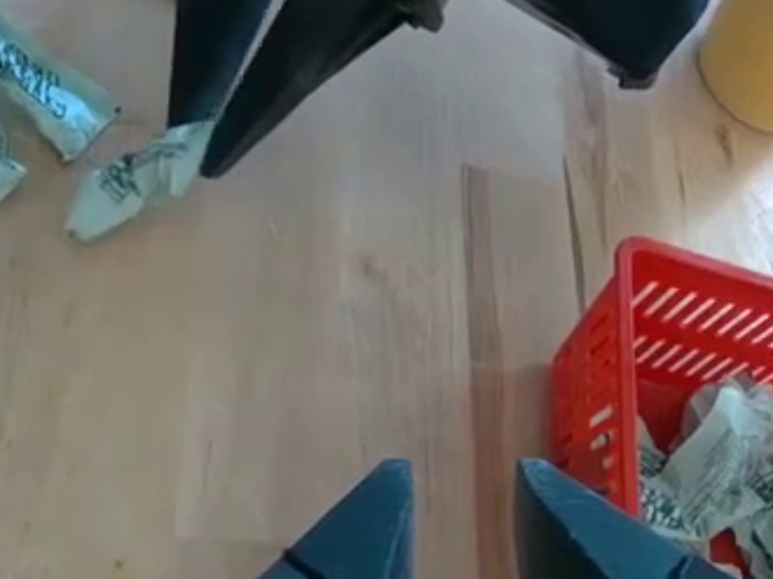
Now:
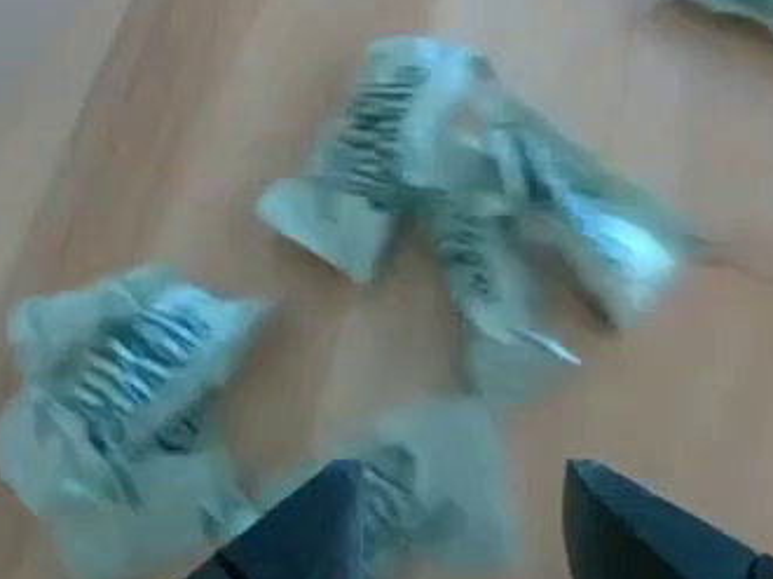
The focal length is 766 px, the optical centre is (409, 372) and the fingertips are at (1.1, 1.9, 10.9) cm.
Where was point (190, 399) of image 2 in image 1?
out of view
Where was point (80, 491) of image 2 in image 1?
out of view
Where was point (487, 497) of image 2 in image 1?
out of view
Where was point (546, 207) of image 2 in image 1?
[6, 75]
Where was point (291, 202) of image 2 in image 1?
out of view
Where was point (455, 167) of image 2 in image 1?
out of view
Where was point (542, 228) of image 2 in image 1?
[5, 90]
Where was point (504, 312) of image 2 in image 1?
out of view
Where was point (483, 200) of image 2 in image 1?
out of view
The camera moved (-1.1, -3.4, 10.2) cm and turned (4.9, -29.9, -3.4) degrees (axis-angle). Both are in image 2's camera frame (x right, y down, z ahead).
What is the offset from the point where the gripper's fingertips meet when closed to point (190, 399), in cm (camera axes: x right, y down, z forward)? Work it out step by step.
Match in image 1: out of view, so can't triangulate
Depth ~ 13.1 cm
Right of the camera = (x - centre x) * depth / focal length = (190 - 409) * 13.1 / 766 = -3.7 cm
Down from the camera = (y - centre y) * depth / focal length = (399 - 372) * 13.1 / 766 = 0.5 cm
From the fingertips = (right, down, depth) - fingertips = (-3.7, 0.5, 13.1) - (1.1, 1.9, 10.9) = (-4.8, -1.4, 2.2) cm
If I closed now, would that point be between the fingertips? no
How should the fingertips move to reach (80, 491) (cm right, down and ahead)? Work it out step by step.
Match in image 1: out of view, so can't triangulate
Depth ~ 11.6 cm
Right of the camera = (x - centre x) * depth / focal length = (80 - 409) * 11.6 / 766 = -5.0 cm
Down from the camera = (y - centre y) * depth / focal length = (491 - 372) * 11.6 / 766 = 1.8 cm
From the fingertips = (right, down, depth) - fingertips = (-5.0, 1.8, 11.6) - (1.1, 1.9, 10.9) = (-6.1, -0.1, 0.7) cm
If I closed now, would that point be between the fingertips? no
